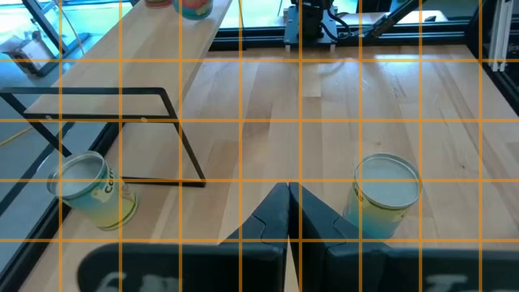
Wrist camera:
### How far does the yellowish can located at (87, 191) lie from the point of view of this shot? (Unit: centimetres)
That's 30.7 cm.

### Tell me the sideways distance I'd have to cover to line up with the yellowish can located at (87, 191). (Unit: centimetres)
Maybe 21.6 cm left.

